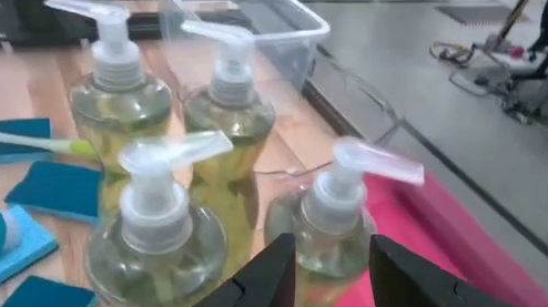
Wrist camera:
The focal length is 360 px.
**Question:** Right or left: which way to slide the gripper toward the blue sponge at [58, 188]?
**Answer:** Should be left.

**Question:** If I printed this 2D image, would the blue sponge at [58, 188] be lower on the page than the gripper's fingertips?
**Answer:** No.

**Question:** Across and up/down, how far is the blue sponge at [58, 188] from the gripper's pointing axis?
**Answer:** Shift 0.289 m to the left and 0.092 m down.

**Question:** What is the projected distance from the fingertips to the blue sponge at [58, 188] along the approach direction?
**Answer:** 0.288 m in the pointing direction.

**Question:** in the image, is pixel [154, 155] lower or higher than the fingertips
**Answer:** Pixel [154, 155] is higher in the image.

